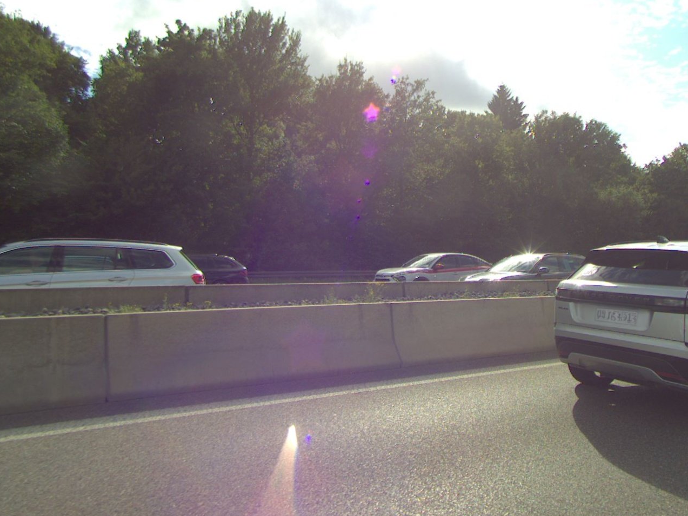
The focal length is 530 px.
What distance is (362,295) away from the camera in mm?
7298

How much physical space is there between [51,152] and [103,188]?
14.5 ft

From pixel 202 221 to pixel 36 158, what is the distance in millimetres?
10436

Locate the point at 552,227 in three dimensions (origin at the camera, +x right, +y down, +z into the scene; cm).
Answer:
(2103, -295, 5345)

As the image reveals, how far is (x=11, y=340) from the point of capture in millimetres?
4985

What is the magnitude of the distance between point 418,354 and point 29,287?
4.79 meters

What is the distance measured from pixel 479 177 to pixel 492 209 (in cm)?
293

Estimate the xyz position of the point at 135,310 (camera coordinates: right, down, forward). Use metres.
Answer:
(-2.16, 0.52, 5.53)

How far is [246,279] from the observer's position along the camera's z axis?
7.40 meters

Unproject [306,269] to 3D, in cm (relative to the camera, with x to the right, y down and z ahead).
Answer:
(-227, 65, 3250)

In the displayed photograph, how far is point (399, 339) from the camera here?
7142 mm

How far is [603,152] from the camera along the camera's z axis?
183 ft

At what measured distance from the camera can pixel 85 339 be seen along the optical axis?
5257mm

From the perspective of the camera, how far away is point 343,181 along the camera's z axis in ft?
129

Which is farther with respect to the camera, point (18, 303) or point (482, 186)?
point (482, 186)

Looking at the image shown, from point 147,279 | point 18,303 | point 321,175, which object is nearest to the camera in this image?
point 18,303

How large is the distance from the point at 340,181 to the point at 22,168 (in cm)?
2093

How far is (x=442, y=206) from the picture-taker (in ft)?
143

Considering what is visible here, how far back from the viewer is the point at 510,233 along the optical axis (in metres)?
49.5

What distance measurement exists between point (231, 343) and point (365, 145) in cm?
3576

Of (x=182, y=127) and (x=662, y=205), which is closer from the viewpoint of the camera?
(x=182, y=127)

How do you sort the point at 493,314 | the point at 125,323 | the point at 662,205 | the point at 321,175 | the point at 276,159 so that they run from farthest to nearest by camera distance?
the point at 662,205
the point at 321,175
the point at 276,159
the point at 125,323
the point at 493,314

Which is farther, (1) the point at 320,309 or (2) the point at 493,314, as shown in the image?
(1) the point at 320,309
